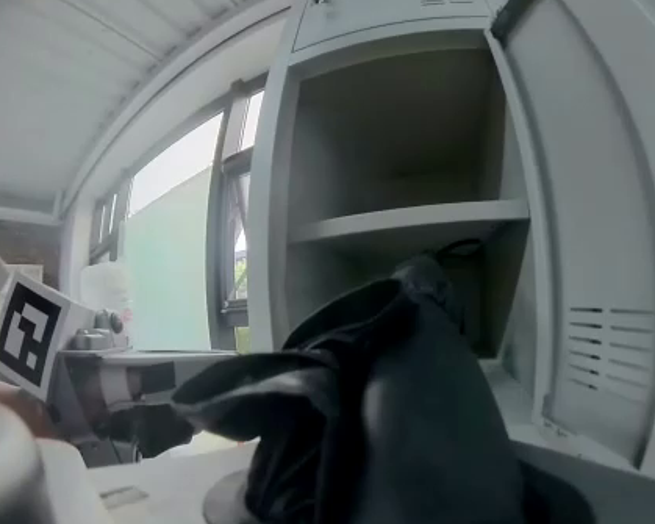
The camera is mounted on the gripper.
I want to know how far the inner shelf seen at (411,221) is from the camera. Report lengths in inches. Answer: 9.7 inches
In this picture, how far from the camera is point (549,272), in inches? Answer: 5.1 inches
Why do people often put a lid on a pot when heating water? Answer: A lid traps heat, so the water boils sooner.
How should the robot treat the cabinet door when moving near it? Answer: Move slowly and avoid bumping it.
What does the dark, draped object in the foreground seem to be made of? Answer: It seems to be made of a soft, flexible material such as fabric.
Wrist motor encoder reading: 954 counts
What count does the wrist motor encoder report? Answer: 954 counts
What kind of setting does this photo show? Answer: It shows an indoor room with windows and an open, pale cabinet.
Please tell me the depth of point (357,232) as seen from the camera. Report lengths in inches. Answer: 10.8 inches
